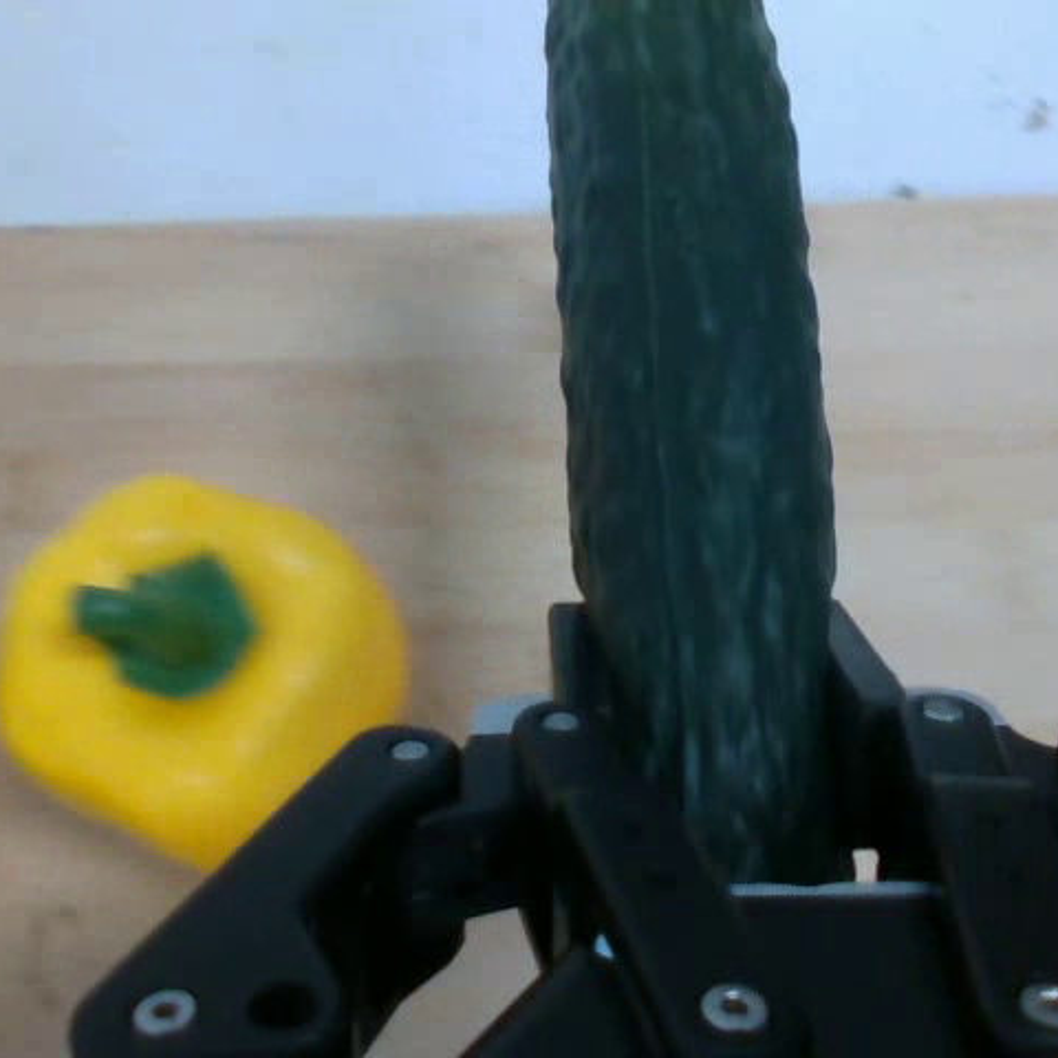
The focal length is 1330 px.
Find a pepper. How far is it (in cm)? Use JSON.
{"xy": [199, 664], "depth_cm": 27.0}
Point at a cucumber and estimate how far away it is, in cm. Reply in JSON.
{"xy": [686, 422], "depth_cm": 16.4}
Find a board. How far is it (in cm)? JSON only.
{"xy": [1012, 508], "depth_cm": 33.2}
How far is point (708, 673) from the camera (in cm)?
15.7
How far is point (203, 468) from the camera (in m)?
0.35
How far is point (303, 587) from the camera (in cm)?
27.5
